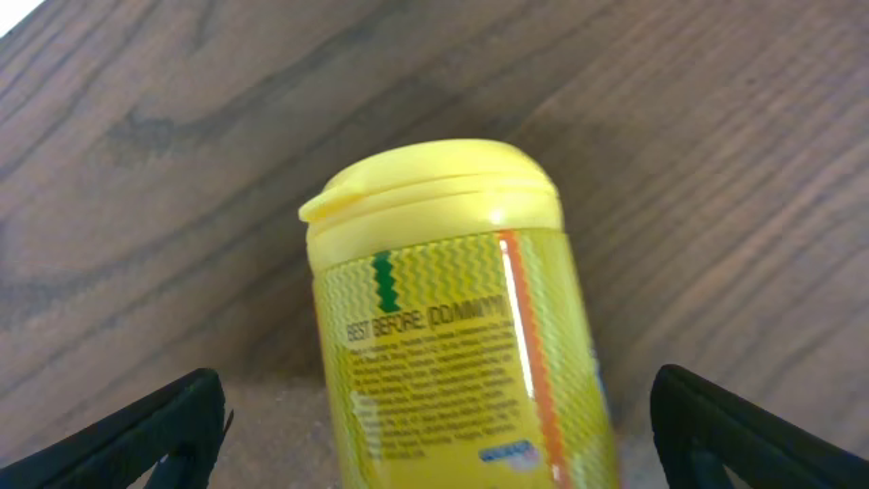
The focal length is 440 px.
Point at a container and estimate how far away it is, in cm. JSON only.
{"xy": [466, 394], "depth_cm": 7.1}
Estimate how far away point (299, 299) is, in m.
0.135
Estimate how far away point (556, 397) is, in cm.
7.5
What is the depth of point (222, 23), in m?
0.155
